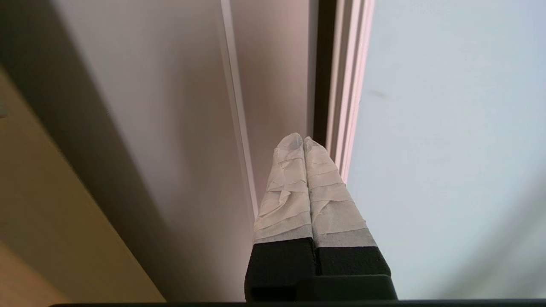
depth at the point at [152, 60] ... 16.8 cm
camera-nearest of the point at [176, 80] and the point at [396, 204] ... the point at [176, 80]
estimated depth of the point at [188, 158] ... 21.2 cm
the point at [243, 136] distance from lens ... 20.9 cm
